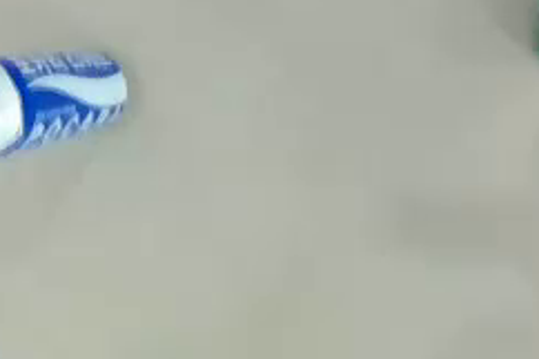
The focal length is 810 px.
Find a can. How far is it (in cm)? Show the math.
Location: (3, 108)
Opposite edges: (20, 56), (42, 143)
Span in pixels = √((42 - 20)² + (143 - 56)²) = 90 px
Real span ≈ 4.9 cm
Distance from the camera = focal length × real span / span in pixels = 810 × 4.9 / 90 = 44.1 cm
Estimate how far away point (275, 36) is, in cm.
45.3
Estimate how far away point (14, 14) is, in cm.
50.9
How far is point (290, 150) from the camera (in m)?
0.467
